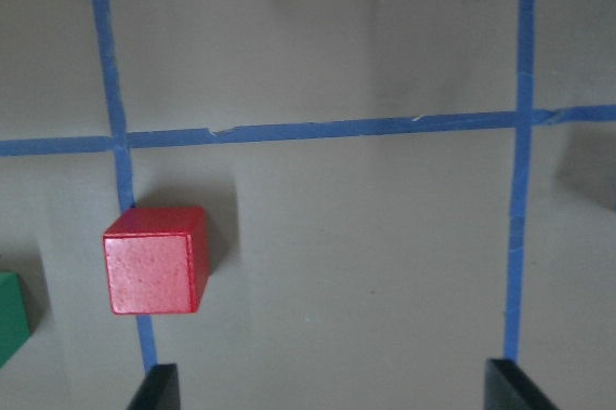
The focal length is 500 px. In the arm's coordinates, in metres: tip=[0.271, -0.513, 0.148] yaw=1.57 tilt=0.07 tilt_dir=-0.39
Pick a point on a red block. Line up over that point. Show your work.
Red block: at (155, 246)
Going straight down, the gripper lands at: (317, 235)
Offset right in the image ~ -0.088 m
Offset up in the image ~ 0.010 m, after correcting for the viewing angle (in raw pixels, the point is below the landing spot)
Image right, in the arm's axes = (cos(yaw), sin(yaw)) = (cos(1.57), sin(1.57)) = (0.001, 1.000)
Image up, in the arm's axes = (-sin(yaw), cos(yaw)) = (-1.000, 0.001)
Move = offset right * image right + offset up * image up = -0.088 * (0.001, 1.000) + 0.010 * (-1.000, 0.001) = (-0.010, -0.088) m
Target = tip + move = (0.271, -0.513) + (-0.010, -0.088) = (0.261, -0.601) m
Distance to move = sqrt((-0.010)**2 + (-0.088)**2) = 0.089 m
Lined up before the move (within 0.02 m)? 0.089 >= 0.02, so no
